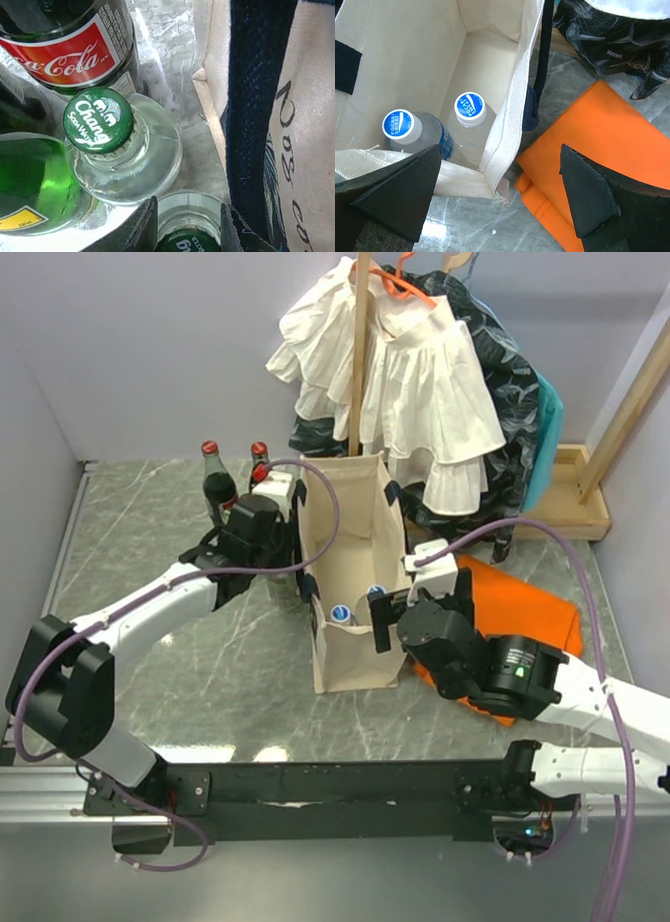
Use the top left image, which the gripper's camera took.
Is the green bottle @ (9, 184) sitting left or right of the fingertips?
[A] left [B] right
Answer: [A]
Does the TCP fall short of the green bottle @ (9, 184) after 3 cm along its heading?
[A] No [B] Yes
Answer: [A]
